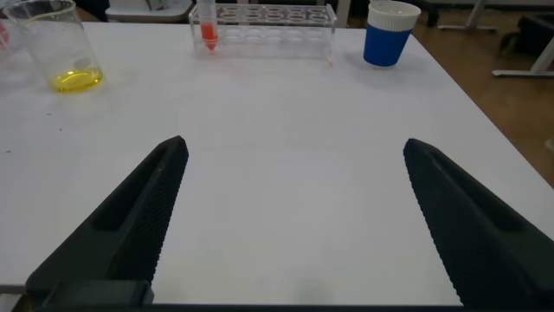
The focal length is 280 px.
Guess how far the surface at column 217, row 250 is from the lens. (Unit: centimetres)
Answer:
around 24 centimetres
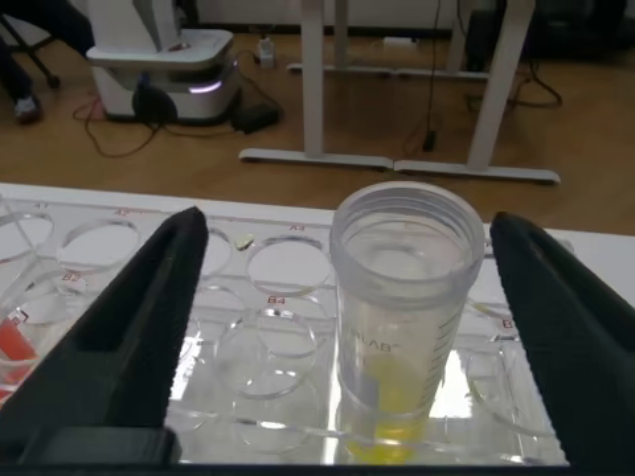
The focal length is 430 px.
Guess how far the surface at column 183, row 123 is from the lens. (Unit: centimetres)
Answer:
around 191 centimetres
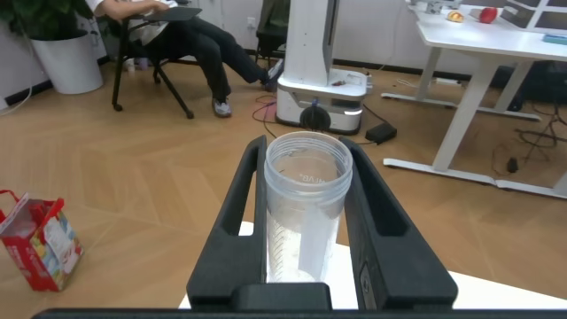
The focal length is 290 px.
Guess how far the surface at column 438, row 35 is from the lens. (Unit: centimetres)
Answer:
around 125 centimetres
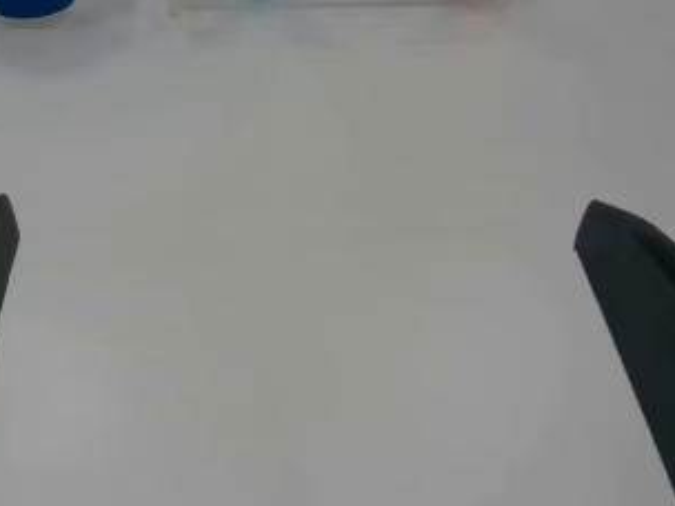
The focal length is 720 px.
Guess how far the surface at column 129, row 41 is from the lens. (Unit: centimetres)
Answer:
around 46 centimetres
